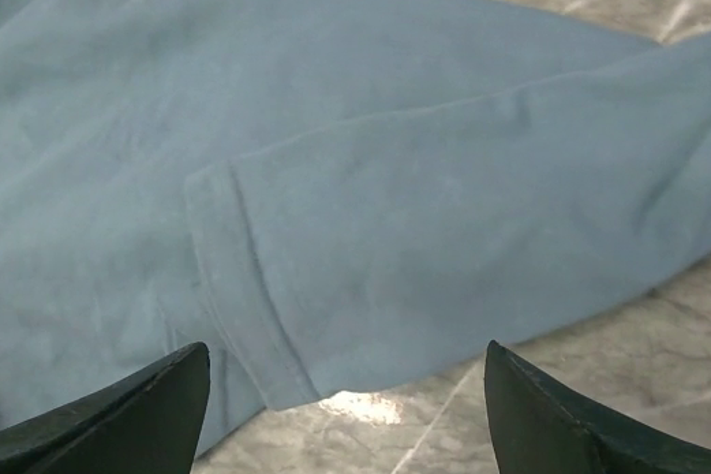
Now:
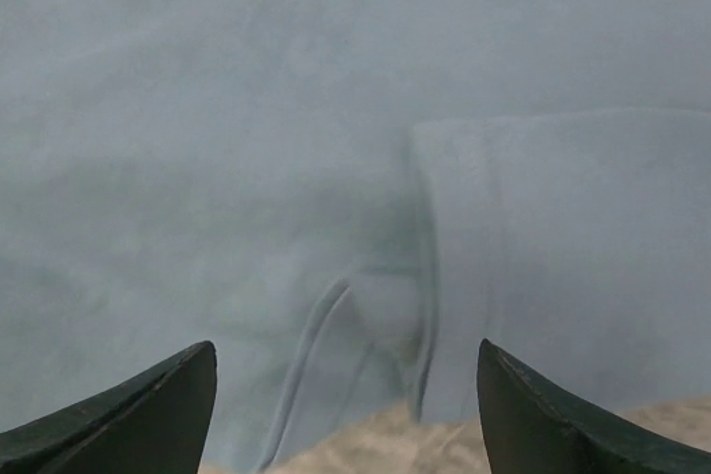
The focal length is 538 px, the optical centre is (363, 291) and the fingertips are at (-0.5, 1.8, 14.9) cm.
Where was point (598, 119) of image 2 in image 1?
[313, 136]
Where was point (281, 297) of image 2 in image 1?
[152, 326]
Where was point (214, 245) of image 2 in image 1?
[100, 295]
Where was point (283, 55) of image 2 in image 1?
[125, 150]
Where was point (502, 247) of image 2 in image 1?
[250, 248]
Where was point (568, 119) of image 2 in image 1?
[289, 142]
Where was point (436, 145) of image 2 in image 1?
[194, 186]
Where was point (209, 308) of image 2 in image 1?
[114, 344]
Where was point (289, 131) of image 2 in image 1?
[127, 202]
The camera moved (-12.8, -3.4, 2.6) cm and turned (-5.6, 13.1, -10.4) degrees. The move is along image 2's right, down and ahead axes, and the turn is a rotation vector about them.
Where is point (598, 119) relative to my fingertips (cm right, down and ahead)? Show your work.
Same point in image 1: (313, 136)
Lens distortion: small
Corrected for the turn = (313, 136) rotated by (5.6, -13.1, 10.4) degrees = (217, 50)
Parallax in x = 217 - 598 = -381 px
Pixels from centre = 217 - 363 = -146 px
Depth = (focal length · move right - pixels from centre · move ahead) / parallax = (538 · (-12.8) - (-146) · 2.6) / (-381) = (-6886.4 - (-379.6)) / (-381) = -6506.8 / (-381) = 17.1 cm
Right of the camera = (x - centre x) · depth / focal length = (598 - 363) · 17.1 / 538 = 7.5 cm
Down from the camera = (y - centre y) · depth / focal length = (119 - 291) · 17.1 / 538 = -5.5 cm
From the fingertips = (right, down, depth) - fingertips = (7.5, -5.5, 17.1) - (-0.5, 1.8, 14.9) = (8.0, -7.3, 2.2) cm
Between the fingers? no
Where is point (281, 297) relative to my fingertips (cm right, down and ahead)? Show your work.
Same point in image 1: (152, 326)
Lens distortion: small
Corrected for the turn = (152, 326) rotated by (5.6, -13.1, 10.4) degrees = (-5, 219)
Parallax in x = -5 - 281 = -286 px
Pixels from centre = -5 - 363 = -368 px
Depth = (focal length · move right - pixels from centre · move ahead) / parallax = (538 · (-12.8) - (-368) · 2.6) / (-286) = (-6886.4 - (-956.8)) / (-286) = -5929.6 / (-286) = 20.7 cm
Right of the camera = (x - centre x) · depth / focal length = (281 - 363) · 20.7 / 538 = -3.2 cm
Down from the camera = (y - centre y) · depth / focal length = (297 - 291) · 20.7 / 538 = 0.2 cm
From the fingertips = (right, down, depth) - fingertips = (-3.2, 0.2, 20.7) - (-0.5, 1.8, 14.9) = (-2.7, -1.6, 5.8) cm
Between the fingers? no
